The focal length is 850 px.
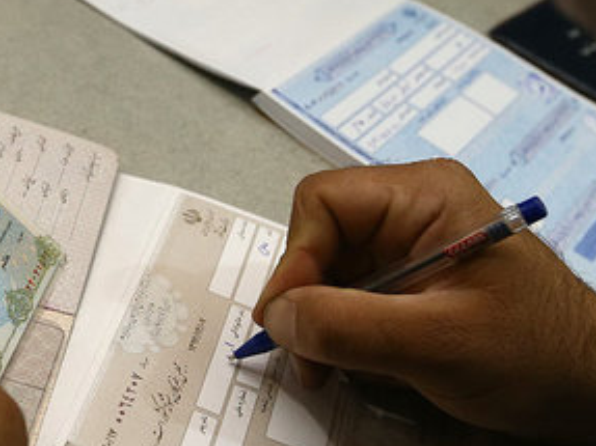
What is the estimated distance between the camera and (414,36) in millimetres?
867

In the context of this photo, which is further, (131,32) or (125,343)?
(131,32)

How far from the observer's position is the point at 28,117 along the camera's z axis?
0.68 metres

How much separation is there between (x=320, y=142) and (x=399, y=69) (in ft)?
0.45

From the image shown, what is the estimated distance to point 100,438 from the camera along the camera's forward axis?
0.50 metres

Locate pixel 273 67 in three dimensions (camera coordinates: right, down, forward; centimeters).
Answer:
(-2, -14, 78)

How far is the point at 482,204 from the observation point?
571mm

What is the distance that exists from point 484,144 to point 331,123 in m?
0.14

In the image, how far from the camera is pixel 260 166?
714 millimetres

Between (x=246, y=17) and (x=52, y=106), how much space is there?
0.73 ft

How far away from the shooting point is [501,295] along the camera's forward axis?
53cm

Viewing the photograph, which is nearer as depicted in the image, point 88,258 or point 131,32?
point 88,258

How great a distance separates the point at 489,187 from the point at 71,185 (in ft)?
1.14

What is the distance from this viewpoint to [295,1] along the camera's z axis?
2.83ft

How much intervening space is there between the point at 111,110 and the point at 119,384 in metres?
0.28

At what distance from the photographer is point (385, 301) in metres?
0.51

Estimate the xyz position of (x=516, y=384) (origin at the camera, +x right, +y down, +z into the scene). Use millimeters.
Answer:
(129, 97, 529)

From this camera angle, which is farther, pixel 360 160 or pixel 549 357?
pixel 360 160

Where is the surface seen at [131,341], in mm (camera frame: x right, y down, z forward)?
(-109, 77, 549)

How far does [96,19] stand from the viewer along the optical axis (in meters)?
0.79

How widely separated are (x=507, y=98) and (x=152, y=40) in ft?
1.10
